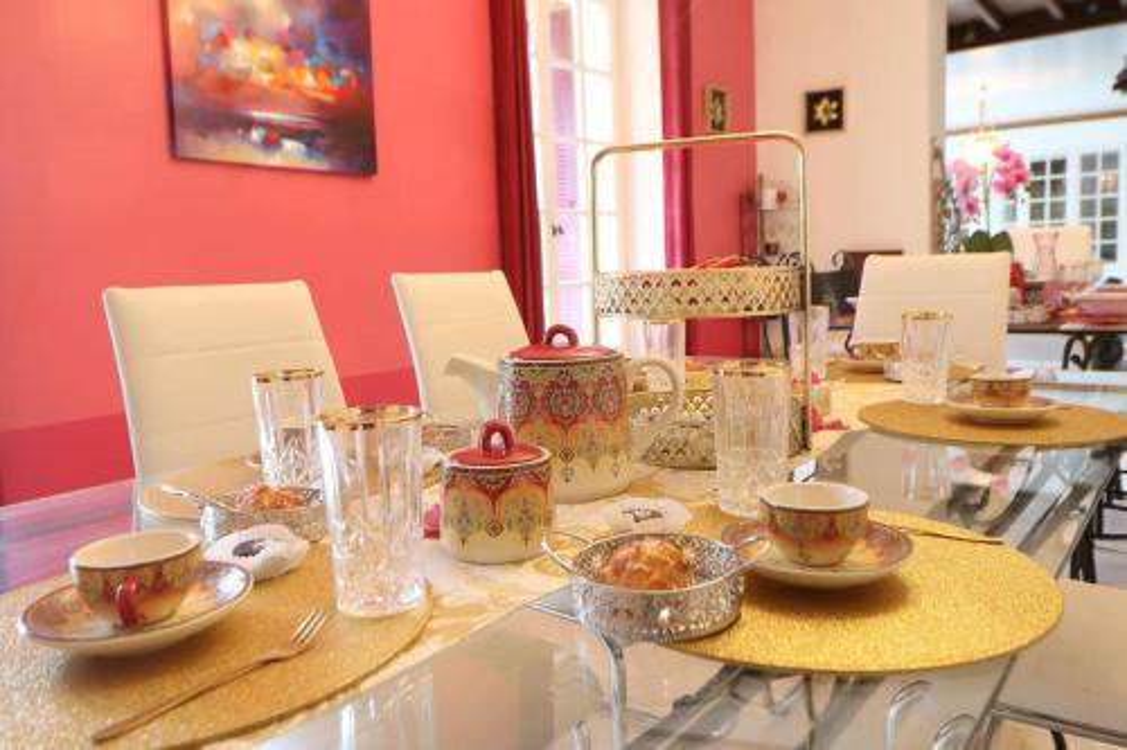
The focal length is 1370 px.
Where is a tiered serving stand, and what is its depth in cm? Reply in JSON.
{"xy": [704, 302], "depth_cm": 136.8}
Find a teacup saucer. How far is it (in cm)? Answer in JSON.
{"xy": [116, 640], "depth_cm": 92.6}
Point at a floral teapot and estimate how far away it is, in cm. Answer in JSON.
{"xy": [573, 408], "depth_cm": 130.4}
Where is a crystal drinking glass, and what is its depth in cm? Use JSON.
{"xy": [373, 507], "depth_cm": 105.6}
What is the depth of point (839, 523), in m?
1.041
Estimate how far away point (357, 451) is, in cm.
105.1
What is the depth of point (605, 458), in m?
1.328
